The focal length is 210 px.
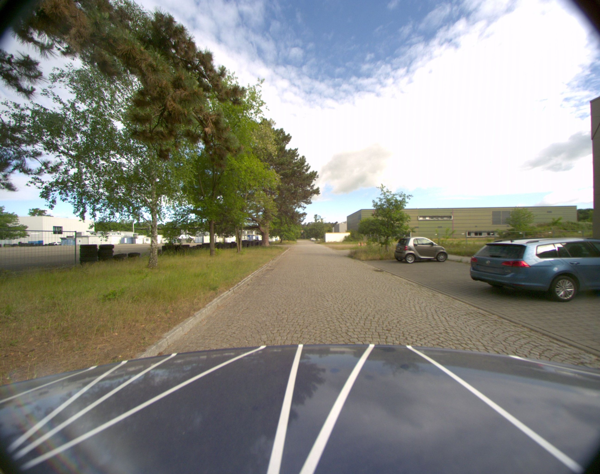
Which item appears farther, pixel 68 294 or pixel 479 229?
pixel 479 229

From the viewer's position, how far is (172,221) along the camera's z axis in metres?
15.5

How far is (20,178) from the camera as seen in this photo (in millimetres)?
5660

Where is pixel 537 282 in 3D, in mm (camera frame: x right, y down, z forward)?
(5533, 1007, 4929)

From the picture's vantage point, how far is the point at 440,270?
10.5 m

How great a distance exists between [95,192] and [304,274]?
8.91 m

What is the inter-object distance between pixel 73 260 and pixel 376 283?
21.9 metres

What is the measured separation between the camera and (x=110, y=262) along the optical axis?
10473mm

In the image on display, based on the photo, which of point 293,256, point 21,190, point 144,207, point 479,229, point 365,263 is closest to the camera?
point 21,190

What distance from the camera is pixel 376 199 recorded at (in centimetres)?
1691

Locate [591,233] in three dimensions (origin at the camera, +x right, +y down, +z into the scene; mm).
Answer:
(18983, -389, 13764)

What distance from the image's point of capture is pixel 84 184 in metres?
7.74

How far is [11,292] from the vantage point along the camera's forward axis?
5.37 meters

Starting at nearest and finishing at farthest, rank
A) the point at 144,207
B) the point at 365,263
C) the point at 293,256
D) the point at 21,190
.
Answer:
1. the point at 21,190
2. the point at 144,207
3. the point at 365,263
4. the point at 293,256

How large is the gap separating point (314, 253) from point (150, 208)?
15434 millimetres

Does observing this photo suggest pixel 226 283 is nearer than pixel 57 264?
Yes

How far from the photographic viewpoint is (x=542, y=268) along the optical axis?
4.98 metres

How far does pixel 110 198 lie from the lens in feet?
29.7

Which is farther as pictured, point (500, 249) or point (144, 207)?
point (144, 207)

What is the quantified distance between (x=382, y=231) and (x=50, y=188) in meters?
16.7

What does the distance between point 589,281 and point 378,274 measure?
5933mm

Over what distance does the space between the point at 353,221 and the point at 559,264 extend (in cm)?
7590

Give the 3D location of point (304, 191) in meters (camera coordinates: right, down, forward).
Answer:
(0.46, -5.60, 24.87)
